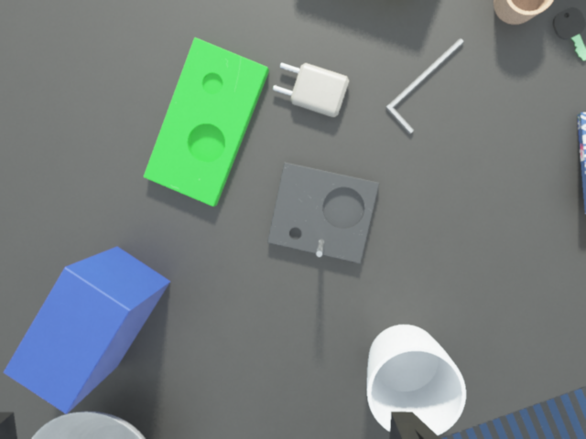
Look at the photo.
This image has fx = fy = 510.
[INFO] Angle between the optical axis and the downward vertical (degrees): 8
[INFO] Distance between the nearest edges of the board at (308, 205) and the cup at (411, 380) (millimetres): 62
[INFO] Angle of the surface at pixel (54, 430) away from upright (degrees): 34
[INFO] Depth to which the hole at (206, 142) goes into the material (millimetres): 8
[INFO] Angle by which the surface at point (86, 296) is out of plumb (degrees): 90
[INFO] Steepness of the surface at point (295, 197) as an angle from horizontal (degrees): 0
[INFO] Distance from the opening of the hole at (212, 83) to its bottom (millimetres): 4
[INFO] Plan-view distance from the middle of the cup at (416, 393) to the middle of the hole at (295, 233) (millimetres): 145
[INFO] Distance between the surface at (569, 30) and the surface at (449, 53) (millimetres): 93
